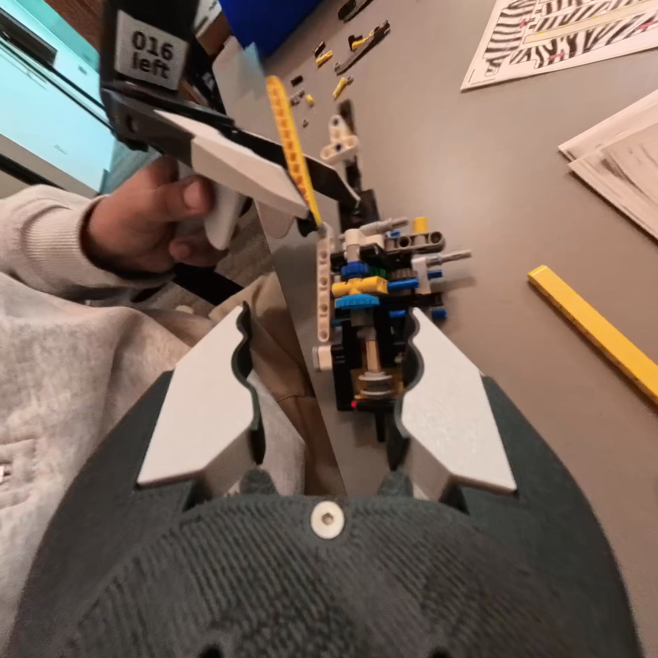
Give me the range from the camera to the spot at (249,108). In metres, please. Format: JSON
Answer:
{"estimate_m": 0.392}
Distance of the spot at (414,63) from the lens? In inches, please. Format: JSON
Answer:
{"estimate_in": 9.8}
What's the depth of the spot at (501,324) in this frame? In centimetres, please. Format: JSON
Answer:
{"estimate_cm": 15.1}
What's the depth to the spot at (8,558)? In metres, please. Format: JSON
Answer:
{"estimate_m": 0.117}
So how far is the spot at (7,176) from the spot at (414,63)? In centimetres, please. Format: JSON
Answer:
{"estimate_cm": 186.1}
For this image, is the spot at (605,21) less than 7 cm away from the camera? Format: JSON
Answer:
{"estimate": false}
